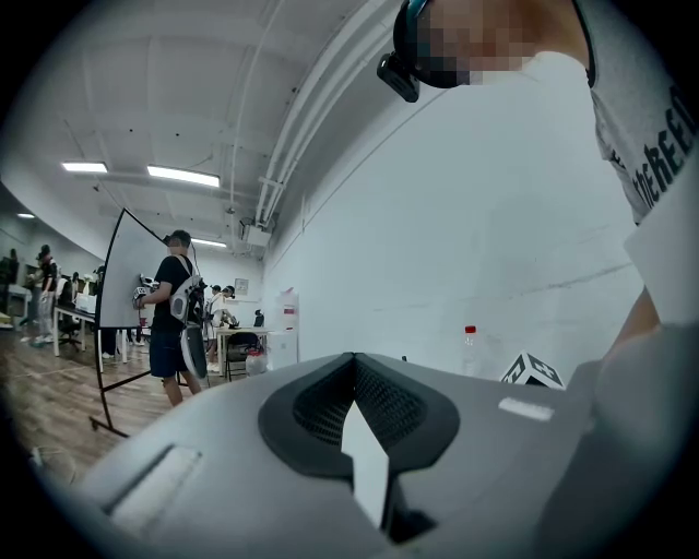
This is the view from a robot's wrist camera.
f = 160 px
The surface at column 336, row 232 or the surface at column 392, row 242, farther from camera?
The surface at column 336, row 232, I'd say.
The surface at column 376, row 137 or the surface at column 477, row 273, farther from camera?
The surface at column 376, row 137, I'd say.
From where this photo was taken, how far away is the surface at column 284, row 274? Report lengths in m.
2.57m from the camera.
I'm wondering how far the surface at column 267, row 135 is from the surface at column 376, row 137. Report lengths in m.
My estimate is 2.01m.
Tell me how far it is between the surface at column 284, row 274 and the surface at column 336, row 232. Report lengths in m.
roughly 1.64m
